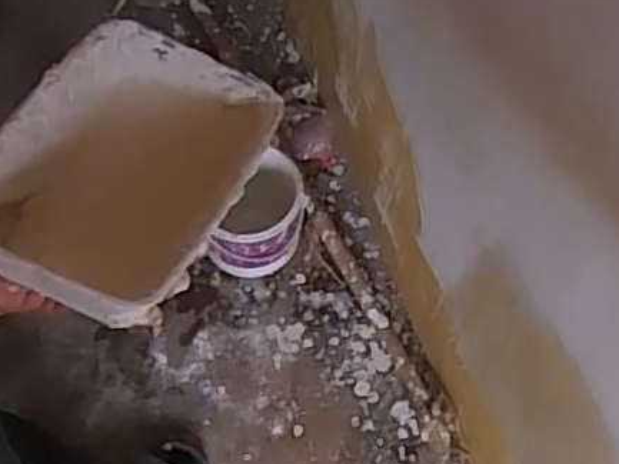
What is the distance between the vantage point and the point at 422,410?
1379 mm

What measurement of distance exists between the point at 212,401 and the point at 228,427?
0.162 feet

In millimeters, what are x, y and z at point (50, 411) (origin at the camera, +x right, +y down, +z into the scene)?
(-415, 289, 1374)

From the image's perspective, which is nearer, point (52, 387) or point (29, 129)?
point (29, 129)

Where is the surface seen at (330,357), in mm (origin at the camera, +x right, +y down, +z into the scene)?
(36, 212, 1422)

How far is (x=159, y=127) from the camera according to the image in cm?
51.3

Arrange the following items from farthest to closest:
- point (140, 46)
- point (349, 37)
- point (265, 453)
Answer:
1. point (265, 453)
2. point (349, 37)
3. point (140, 46)

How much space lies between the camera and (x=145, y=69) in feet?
1.674

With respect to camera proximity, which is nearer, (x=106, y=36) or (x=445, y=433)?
(x=106, y=36)

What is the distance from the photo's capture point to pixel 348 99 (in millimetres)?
1401

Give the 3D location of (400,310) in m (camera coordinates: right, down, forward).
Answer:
(0.158, 0.136, 1.448)

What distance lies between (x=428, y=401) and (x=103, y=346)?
54.7 centimetres

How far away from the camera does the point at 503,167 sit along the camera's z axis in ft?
3.097

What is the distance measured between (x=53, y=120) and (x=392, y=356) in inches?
40.10

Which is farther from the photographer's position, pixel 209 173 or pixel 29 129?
pixel 209 173

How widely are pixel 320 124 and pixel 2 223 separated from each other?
1.104 meters

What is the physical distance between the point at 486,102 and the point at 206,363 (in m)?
0.694

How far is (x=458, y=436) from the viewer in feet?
4.445

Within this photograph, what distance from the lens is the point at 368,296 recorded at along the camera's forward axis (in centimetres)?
144.0

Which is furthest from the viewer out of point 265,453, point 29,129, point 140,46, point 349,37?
point 265,453

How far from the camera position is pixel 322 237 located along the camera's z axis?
146.5cm

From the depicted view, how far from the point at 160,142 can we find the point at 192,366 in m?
0.945

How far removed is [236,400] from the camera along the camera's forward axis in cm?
139.4
